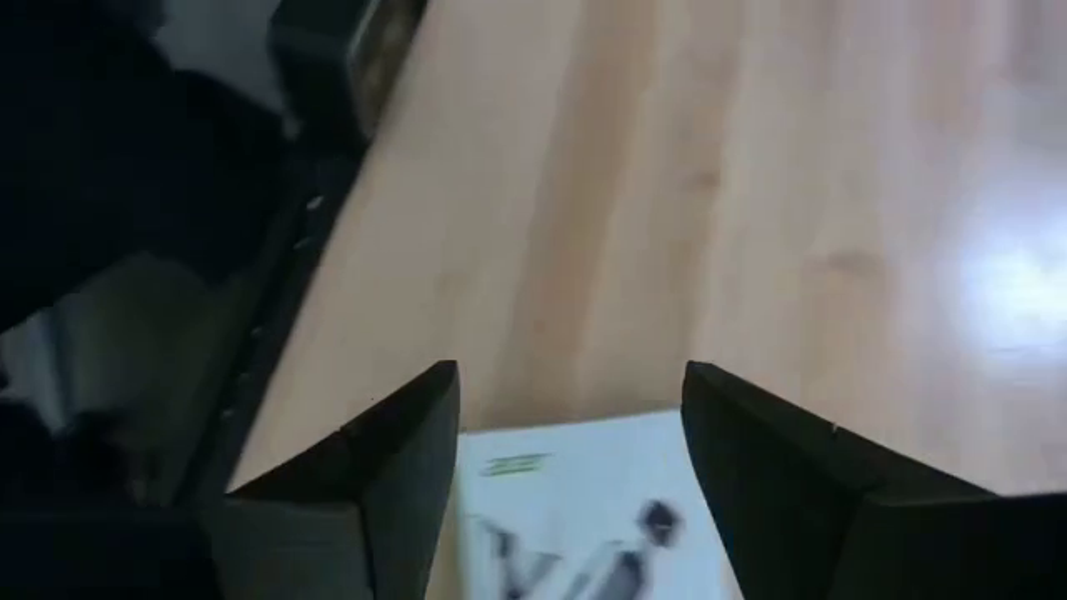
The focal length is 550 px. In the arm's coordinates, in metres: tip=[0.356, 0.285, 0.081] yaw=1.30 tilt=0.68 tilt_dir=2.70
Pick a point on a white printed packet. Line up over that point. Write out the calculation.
White printed packet: at (574, 504)
Going straight down, the gripper lands at: (534, 424)
Offset right in the image ≈ 0.013 m
Offset up in the image ≈ -0.023 m
Image right, in the arm's axes = (cos(yaw), sin(yaw)) = (cos(1.30), sin(1.30)) = (0.267, 0.964)
Image up, in the arm's axes = (-sin(yaw), cos(yaw)) = (-0.964, 0.267)
Move = offset right * image right + offset up * image up = 0.013 * (0.267, 0.964) + (-0.023) * (-0.964, 0.267) = (0.026, 0.006) m
Goal = tip + move = (0.356, 0.285) + (0.026, 0.006) = (0.382, 0.291) m
Distance to move = sqrt(0.026^2 + 0.006^2) = 0.027 m
Already lined up (within 0.02 m)? 0.027 >= 0.02, so no
